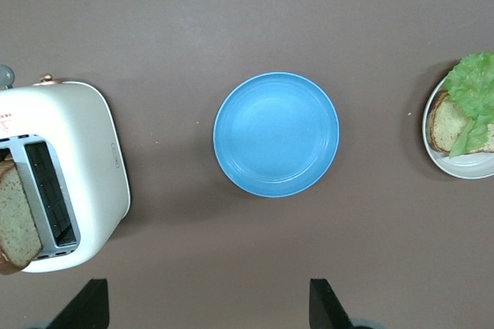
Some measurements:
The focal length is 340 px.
claw tip to the blue plate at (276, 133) distance (m):
0.41
